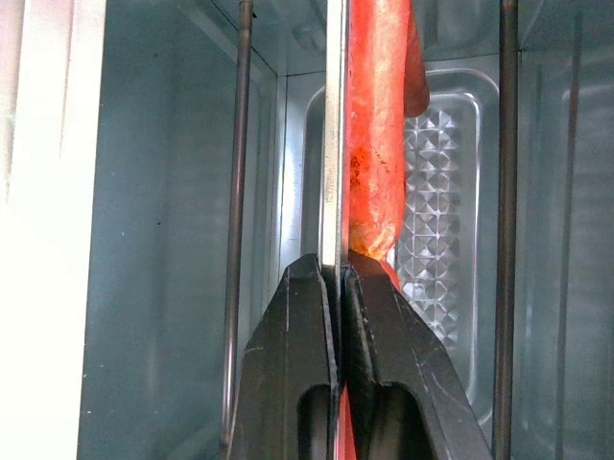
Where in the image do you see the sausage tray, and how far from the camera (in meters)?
[333,144], 0.084 meters

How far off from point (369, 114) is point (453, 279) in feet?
0.851

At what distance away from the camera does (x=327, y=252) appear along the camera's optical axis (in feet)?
0.268

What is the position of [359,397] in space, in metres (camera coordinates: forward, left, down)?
(0.064, -0.010, 0.029)

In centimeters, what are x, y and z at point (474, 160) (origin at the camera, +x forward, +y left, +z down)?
(31.4, -14.4, -5.8)

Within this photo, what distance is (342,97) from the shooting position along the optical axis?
0.277 feet

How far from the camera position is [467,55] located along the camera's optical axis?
30.1cm

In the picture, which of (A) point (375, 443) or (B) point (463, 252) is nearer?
(A) point (375, 443)

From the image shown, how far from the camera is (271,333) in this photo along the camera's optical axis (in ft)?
0.217

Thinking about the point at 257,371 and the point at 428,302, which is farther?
the point at 428,302

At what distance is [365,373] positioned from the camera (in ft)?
0.199

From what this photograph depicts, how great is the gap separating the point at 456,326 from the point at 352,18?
0.283 meters

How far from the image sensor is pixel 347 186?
0.086m

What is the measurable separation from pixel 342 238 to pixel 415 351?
0.095 ft

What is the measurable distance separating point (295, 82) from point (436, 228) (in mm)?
187

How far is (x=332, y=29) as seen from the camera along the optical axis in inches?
3.33

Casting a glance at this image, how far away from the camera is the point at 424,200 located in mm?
327

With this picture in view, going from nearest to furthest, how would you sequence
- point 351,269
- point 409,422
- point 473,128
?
point 409,422 < point 351,269 < point 473,128
